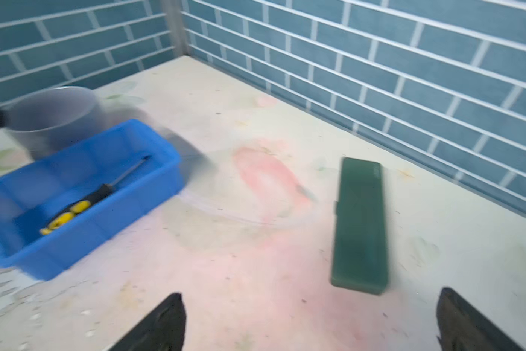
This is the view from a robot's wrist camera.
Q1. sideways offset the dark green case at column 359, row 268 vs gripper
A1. Right by 66 mm

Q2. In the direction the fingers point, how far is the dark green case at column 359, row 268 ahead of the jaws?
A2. 160 mm

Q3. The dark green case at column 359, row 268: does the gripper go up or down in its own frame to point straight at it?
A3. Down

